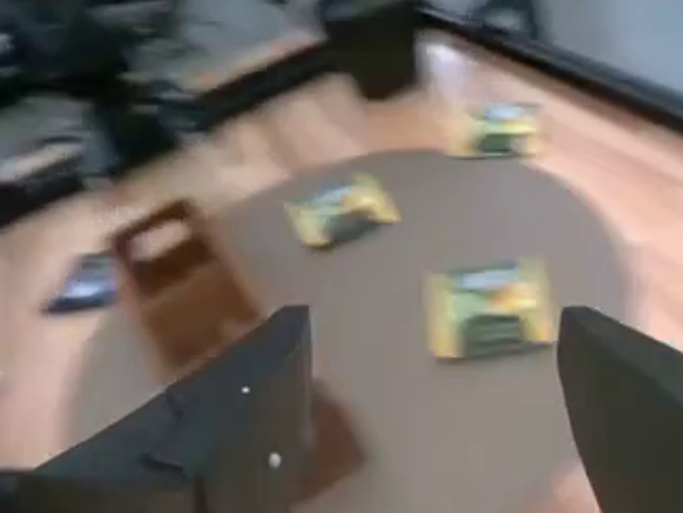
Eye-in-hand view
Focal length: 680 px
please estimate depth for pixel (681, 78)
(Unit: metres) approx. 2.062m
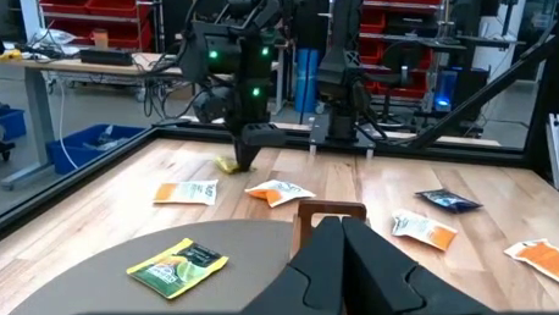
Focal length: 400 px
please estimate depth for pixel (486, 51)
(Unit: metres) approx. 3.894m
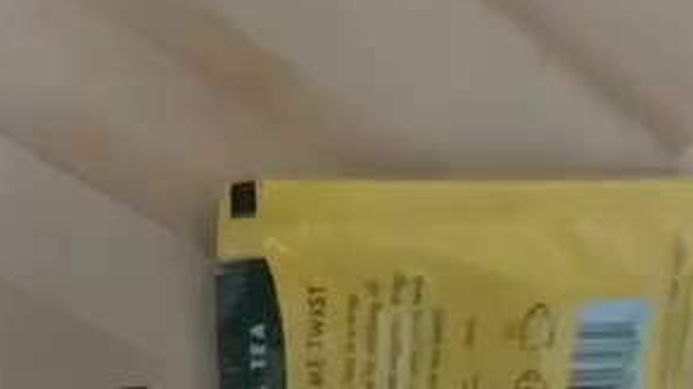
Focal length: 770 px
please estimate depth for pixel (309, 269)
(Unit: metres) approx. 0.110m
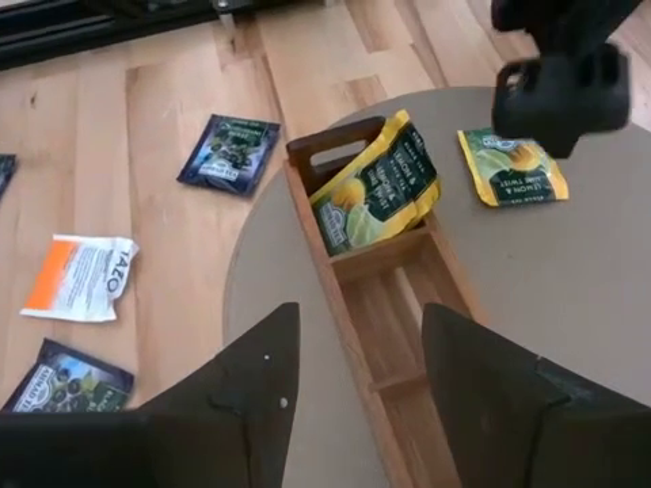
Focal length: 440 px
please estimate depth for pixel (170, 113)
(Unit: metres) approx. 0.399m
